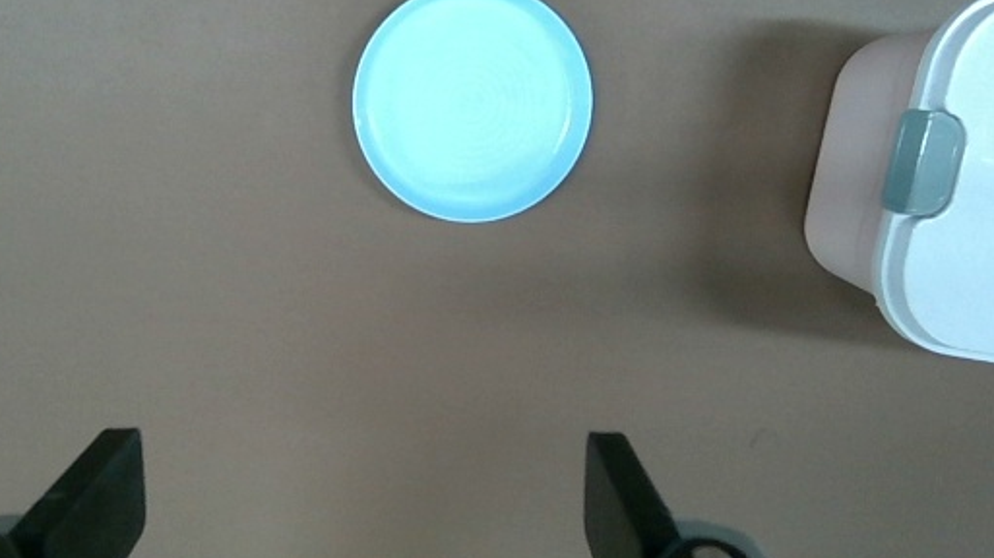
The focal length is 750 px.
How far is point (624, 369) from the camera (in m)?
0.634
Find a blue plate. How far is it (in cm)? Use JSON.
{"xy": [471, 86], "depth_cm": 59.3}
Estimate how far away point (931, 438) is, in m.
0.653
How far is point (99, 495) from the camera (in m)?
0.129
